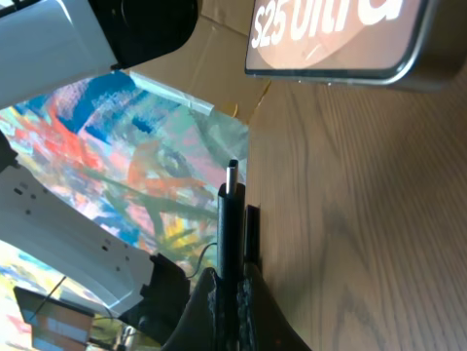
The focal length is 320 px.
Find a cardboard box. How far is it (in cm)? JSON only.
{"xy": [199, 69], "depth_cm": 78.6}
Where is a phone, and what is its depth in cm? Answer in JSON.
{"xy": [394, 43], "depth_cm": 4.4}
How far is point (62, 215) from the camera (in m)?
0.32
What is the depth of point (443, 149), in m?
0.24
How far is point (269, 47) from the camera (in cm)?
9.1
